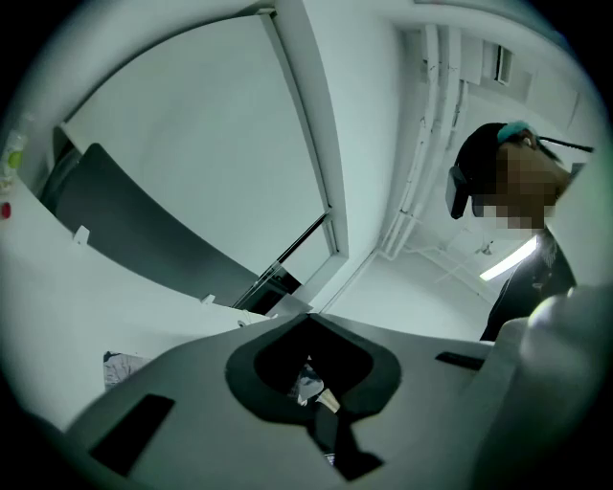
So how far away from us is the spot at x=434, y=212 in this picture? Use feet. Answer in a sentence. -> The camera is 6.8 feet from the spot at x=434, y=212.
Which object lies further away from the lens, the spot at x=250, y=300 or the spot at x=186, y=185? Answer in a sentence. -> I think the spot at x=250, y=300.
distance camera the spot at x=394, y=235
Use feet. Tell me briefly. -> Looks like 7.6 feet.
